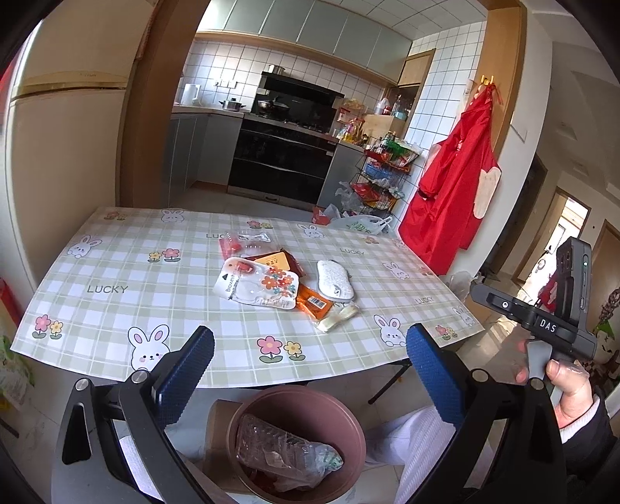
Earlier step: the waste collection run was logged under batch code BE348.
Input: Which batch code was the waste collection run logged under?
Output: Batch code BE348
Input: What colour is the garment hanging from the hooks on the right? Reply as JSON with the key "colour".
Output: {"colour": "red"}
Input: what is distance of the floral blister pack @ (259, 286) to the camera
Output: Looks like 475 mm.
Input: Checking: how far is the table @ (116, 271) from my camera right now?
Output: I'd say 378 mm.
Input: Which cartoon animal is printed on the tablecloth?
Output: The tablecloth is printed with white cartoon rabbits.
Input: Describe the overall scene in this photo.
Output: A table with a patterned cloth stands in front of a kitchen, with a few packets and small items gathered near its middle. A bin holding clear plastic waste sits below the near edge, between the dark gripper jaws. On the right, a hand holds a black device and a garment hangs on the wall.
